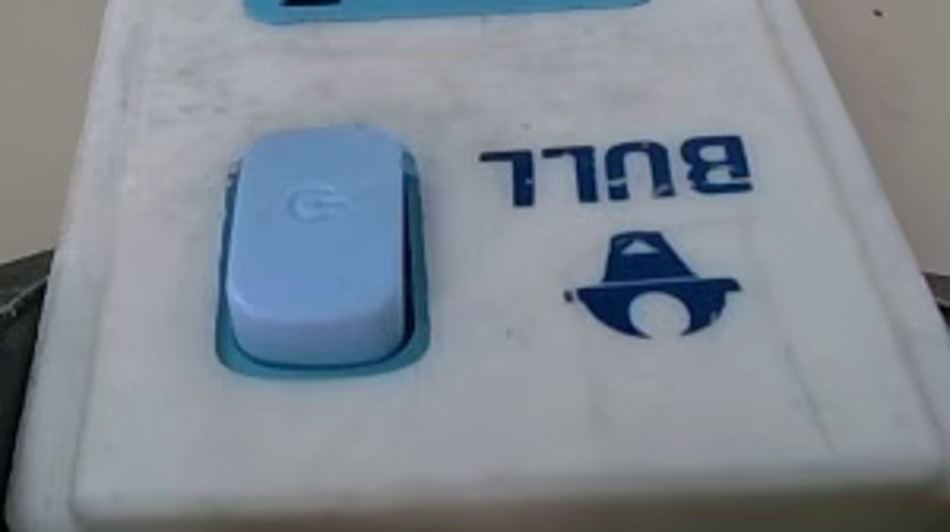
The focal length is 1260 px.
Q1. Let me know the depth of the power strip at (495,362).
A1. ~0.071 m

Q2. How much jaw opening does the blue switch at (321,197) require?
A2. ~0.010 m

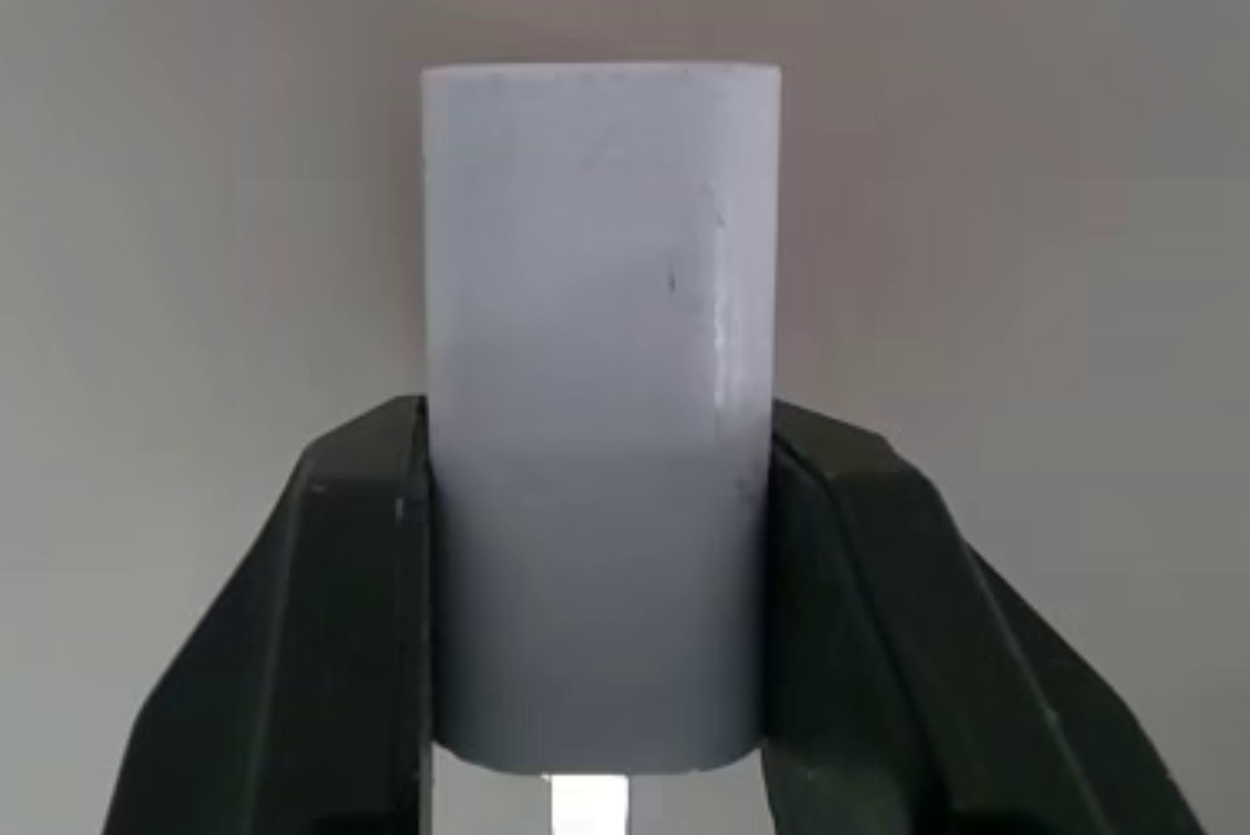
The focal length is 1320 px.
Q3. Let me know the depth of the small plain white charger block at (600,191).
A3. ~0.081 m

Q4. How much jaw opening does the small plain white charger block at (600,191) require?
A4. ~0.022 m

